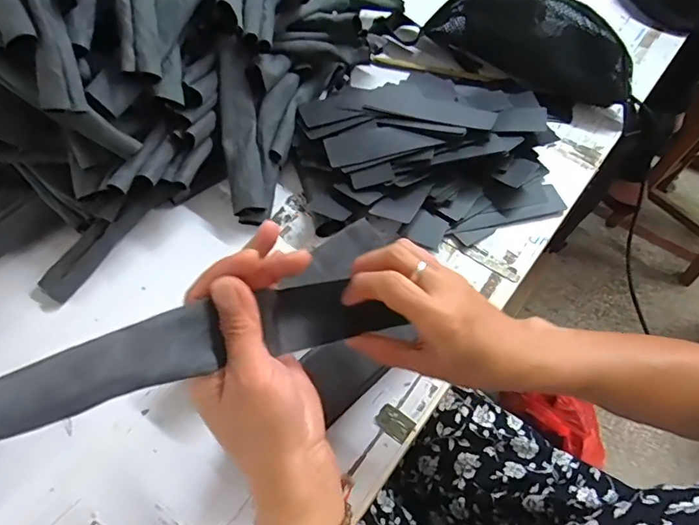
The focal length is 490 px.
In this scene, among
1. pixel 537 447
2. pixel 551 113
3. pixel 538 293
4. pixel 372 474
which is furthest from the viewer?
pixel 538 293

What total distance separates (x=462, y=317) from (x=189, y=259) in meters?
0.33

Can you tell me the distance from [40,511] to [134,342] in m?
0.25

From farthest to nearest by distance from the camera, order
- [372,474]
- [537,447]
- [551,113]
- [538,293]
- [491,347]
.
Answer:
[538,293]
[551,113]
[537,447]
[372,474]
[491,347]

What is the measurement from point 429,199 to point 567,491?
0.36 meters

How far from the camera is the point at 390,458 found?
0.41m

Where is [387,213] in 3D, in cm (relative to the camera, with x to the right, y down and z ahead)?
(4.0, -5.1, 49.7)

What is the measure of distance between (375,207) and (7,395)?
343 millimetres

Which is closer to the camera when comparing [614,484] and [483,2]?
[614,484]

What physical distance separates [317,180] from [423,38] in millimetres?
294

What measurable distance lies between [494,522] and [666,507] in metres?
0.27

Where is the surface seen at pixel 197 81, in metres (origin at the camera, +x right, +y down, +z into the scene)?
(-0.153, -0.184, 0.510)

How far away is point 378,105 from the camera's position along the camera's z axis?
56.4cm

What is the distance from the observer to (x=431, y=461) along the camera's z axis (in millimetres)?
559

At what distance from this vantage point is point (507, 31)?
24.96 inches

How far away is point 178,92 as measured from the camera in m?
0.49

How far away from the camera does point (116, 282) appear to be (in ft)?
1.71

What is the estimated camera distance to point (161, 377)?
26.2 centimetres

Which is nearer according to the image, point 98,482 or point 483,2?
point 98,482

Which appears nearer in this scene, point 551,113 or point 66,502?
point 66,502

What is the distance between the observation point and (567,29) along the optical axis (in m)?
0.59

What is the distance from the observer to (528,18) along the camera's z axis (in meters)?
0.62

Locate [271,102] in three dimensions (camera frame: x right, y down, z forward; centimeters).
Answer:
(-8.5, -18.1, 55.5)
